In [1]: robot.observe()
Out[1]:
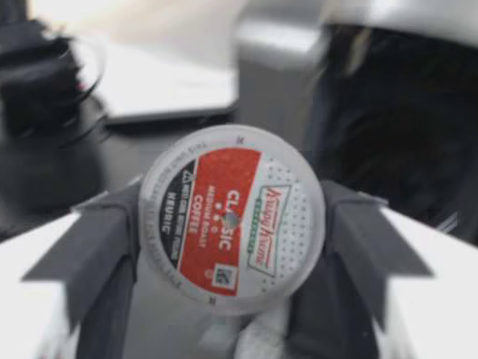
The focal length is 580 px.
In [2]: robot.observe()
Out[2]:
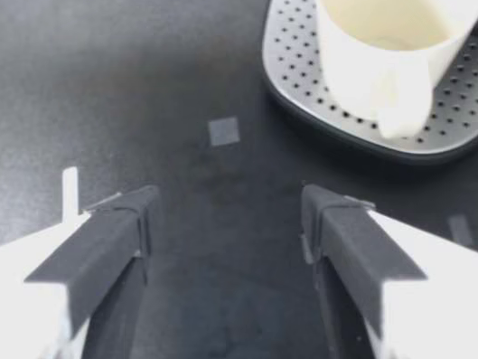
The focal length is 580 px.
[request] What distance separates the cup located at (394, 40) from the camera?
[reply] 36.5 cm
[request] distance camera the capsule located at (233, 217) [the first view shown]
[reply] 11.8 cm
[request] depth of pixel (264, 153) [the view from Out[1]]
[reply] 11.6 cm
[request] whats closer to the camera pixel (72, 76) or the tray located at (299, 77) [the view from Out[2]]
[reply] the tray located at (299, 77)
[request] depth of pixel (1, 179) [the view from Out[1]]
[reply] 59.8 cm
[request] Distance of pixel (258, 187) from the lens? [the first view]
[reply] 11.7 cm
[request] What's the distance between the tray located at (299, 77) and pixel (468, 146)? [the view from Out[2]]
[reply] 10.7 cm
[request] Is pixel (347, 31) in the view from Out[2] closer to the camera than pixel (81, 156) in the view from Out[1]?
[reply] yes
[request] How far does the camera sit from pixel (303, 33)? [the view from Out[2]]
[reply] 37.0 cm
